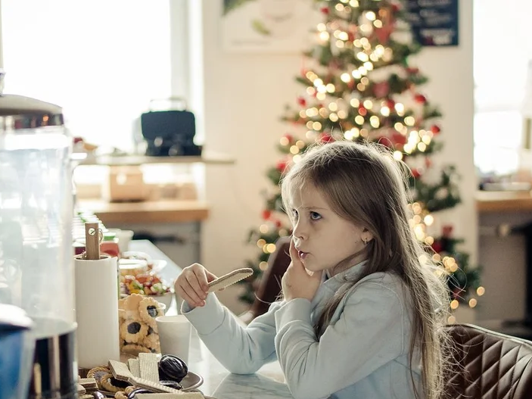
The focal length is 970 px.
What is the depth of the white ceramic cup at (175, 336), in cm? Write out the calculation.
Opposite edges: (182, 315), (182, 360)
Actual size ≈ 7.9 cm
Size in pixels = 360 - 315 = 45 px
Depth = focal length · actual size / size in pixels = 970 · 7.9 / 45 = 170.3 cm
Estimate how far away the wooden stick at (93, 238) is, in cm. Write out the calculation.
Opposite edges: (92, 221), (92, 260)
Actual size ≈ 6.1 cm
Size in pixels = 260 - 221 = 39 px
Depth = focal length · actual size / size in pixels = 970 · 6.1 / 39 = 151.7 cm
